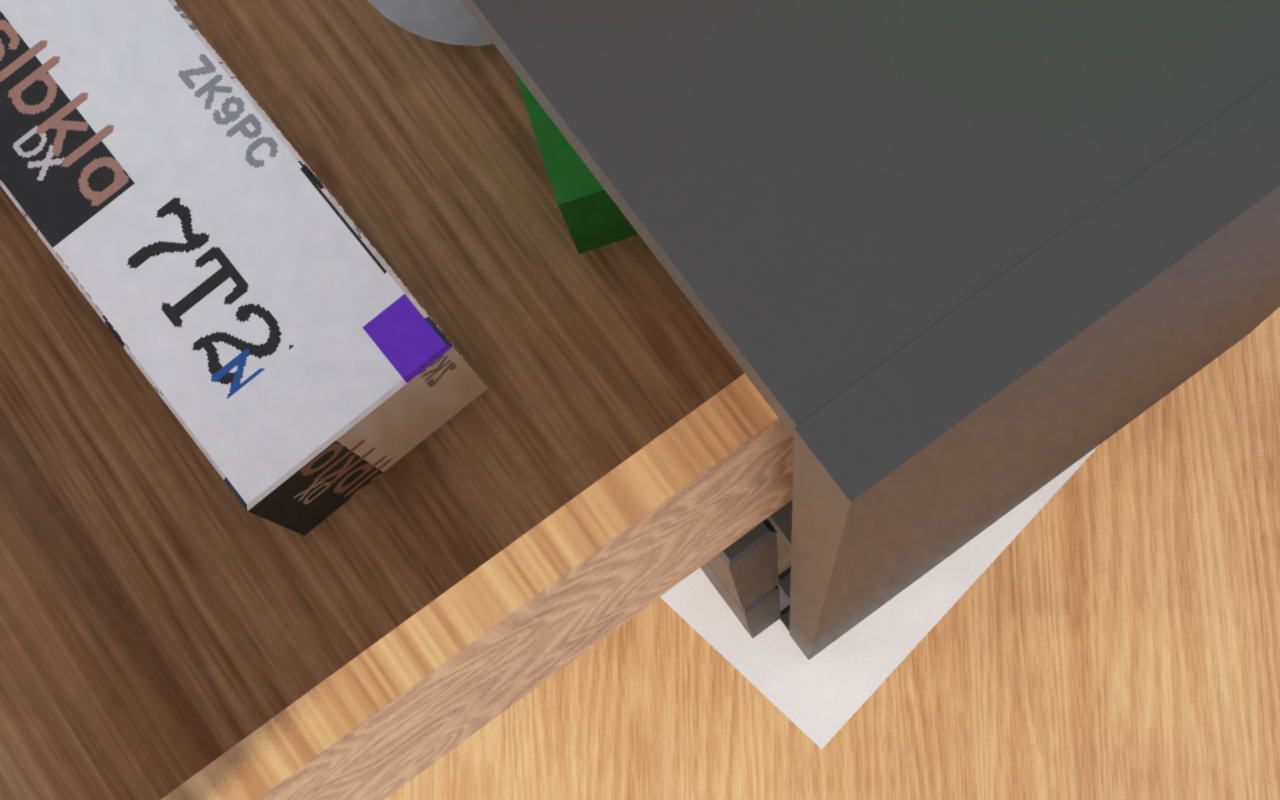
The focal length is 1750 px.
Question: how far away is the point at [602, 81] from the camera in this shot
In centimetres, please.
Answer: 22.1 centimetres

Question: From where the camera sits, does the point at [491, 388] lie nearer than the point at [942, 781]? (Y/N)
Answer: Y

Question: Tell me the distance between the camera and the point at [1242, 54]. In centimetres, please.
Answer: 21.5 centimetres

Question: If I'm looking through this camera, how far away is the point at [785, 602], in centimetres?
Answer: 58.0 centimetres

Question: I need the actual distance from the point at [942, 781] to the point at [491, 388], not the on-screen one. In centimetres, please.
Answer: 31.2 centimetres

